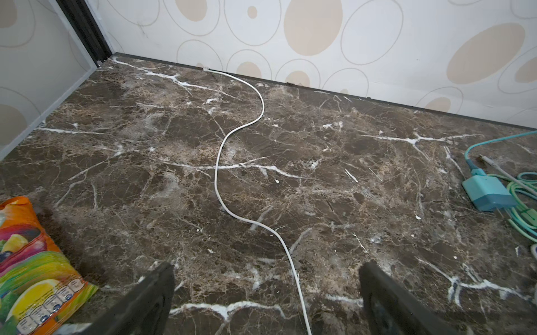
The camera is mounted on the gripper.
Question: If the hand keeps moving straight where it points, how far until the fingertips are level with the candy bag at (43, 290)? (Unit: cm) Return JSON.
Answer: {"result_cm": 3.9}

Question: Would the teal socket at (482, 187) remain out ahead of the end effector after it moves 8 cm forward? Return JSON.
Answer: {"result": true}

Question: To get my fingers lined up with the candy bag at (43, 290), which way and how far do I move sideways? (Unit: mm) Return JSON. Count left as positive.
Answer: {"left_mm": 187}

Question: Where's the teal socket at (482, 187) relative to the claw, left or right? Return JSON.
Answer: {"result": "right"}

